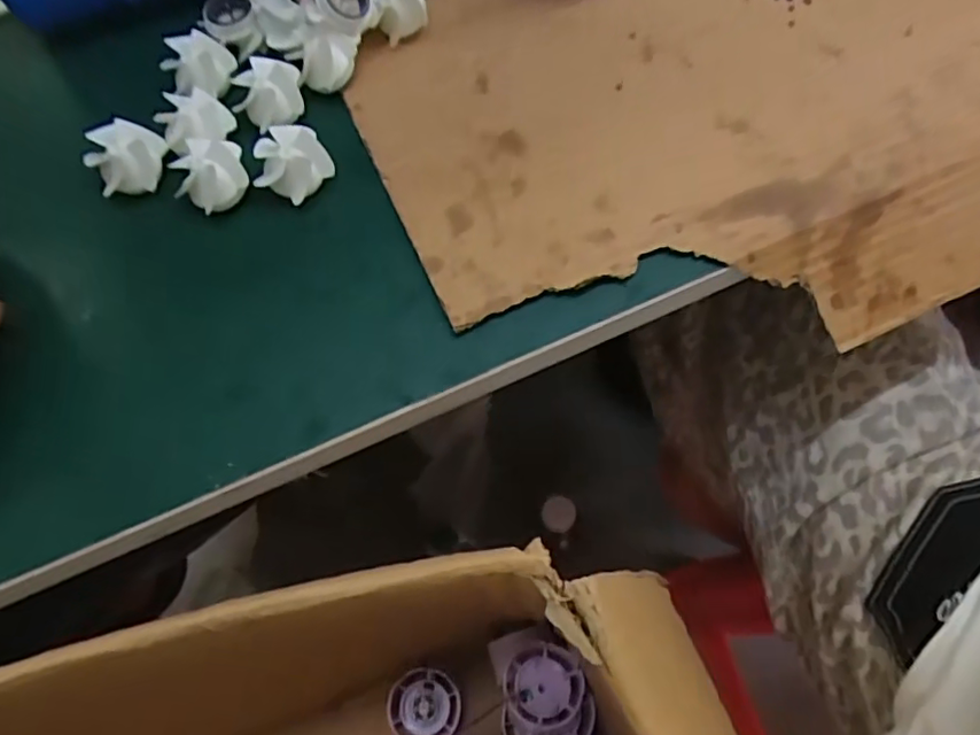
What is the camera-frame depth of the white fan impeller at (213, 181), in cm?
29.4
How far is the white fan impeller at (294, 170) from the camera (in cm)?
29.4
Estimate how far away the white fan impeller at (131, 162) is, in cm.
29.8
